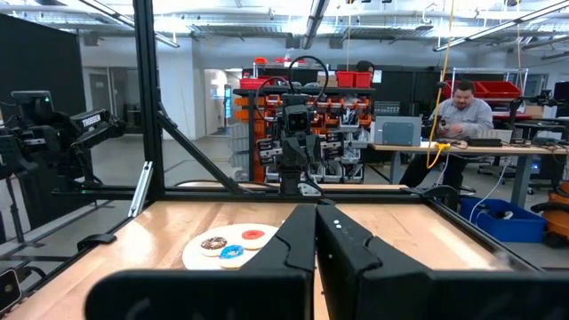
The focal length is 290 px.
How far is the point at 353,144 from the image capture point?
224.5 cm

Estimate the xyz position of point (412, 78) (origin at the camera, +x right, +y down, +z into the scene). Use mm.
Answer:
(1806, -1181, 4100)

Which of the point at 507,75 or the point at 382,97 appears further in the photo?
the point at 507,75

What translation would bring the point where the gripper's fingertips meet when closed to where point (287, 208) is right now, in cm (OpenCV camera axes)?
(-0.7, 10.0, 62.0)

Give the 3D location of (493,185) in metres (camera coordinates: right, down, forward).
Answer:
(2.460, 0.282, 3.395)

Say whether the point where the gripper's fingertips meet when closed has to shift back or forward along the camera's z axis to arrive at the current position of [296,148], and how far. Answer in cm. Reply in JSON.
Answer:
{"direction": "forward", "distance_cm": 44.8}

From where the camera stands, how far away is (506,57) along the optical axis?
15.518ft

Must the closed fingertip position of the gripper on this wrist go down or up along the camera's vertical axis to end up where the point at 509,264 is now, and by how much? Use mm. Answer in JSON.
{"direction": "down", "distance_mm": 153}

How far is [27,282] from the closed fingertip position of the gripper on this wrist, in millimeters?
501

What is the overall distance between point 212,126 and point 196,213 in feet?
14.791

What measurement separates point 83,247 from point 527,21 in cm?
607.7

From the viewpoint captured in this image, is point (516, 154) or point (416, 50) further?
point (416, 50)

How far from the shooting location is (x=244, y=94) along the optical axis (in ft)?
8.892

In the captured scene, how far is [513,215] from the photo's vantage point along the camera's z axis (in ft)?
7.913

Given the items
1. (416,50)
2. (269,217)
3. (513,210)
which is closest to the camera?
(269,217)

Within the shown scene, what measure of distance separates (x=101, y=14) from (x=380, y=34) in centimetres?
440.3

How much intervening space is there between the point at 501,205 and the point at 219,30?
4589mm

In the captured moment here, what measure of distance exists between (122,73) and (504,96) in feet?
18.062

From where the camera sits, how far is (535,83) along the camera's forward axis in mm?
4646

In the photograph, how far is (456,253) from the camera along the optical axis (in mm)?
514

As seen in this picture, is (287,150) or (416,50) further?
(416,50)

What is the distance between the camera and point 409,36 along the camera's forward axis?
4.534m

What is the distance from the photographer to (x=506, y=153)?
2215 mm

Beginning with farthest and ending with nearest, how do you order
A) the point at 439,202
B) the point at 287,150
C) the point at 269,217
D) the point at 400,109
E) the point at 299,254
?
the point at 400,109
the point at 439,202
the point at 269,217
the point at 287,150
the point at 299,254

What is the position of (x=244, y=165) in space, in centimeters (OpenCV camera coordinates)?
(-39.9, 4.0, 274.4)

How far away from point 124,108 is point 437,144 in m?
4.700

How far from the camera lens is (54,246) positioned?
207.1 cm
